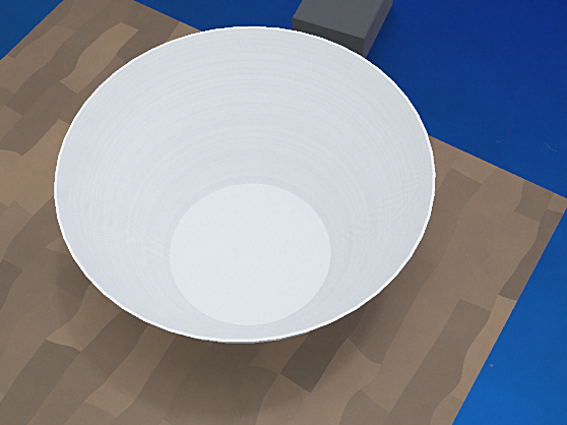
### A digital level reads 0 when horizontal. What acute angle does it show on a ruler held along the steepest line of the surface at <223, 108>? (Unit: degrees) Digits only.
62

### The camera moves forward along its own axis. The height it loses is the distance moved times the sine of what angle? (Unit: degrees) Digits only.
58

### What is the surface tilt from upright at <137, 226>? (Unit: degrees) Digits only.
29

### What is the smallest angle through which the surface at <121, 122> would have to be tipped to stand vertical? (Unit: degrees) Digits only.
24

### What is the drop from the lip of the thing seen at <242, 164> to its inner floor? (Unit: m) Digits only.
0.084

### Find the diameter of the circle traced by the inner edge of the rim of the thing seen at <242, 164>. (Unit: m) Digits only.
0.177

